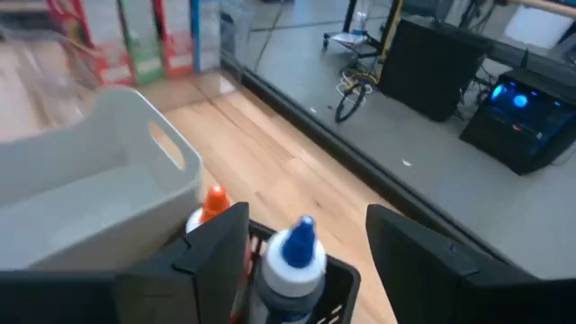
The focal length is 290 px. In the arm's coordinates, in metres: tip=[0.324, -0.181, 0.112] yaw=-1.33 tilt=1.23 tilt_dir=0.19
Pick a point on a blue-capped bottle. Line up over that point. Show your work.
Blue-capped bottle: at (292, 250)
Going straight down, the gripper lands at: (306, 237)
Gap right in the picture: about -0.004 m
Gap up in the picture: about -0.001 m
Picture right, in the arm's axes = (cos(yaw), sin(yaw)) = (cos(-1.33), sin(-1.33)) = (0.238, -0.971)
Picture up, in the arm's axes = (-sin(yaw), cos(yaw)) = (0.971, 0.238)
Move = gap right * picture right + gap up * picture up = -0.004 * (0.238, -0.971) + (-0.001) * (0.971, 0.238) = (-0.002, 0.004) m
New position = tip + move = (0.324, -0.181) + (-0.002, 0.004) = (0.322, -0.177) m
Length of the move = sqrt((-0.002)^2 + 0.004^2) = 0.004 m
Lined up before moving (within 0.02 m)? 0.004 < 0.02, so yes
